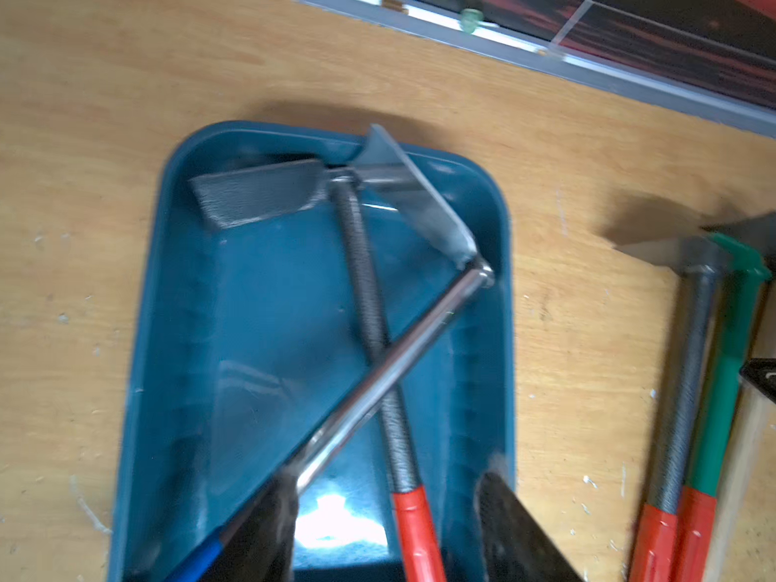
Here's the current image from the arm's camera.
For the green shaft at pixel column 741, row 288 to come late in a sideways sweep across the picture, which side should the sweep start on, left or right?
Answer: Left.
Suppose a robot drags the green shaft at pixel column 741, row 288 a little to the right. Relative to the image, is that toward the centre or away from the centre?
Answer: Away from the centre.
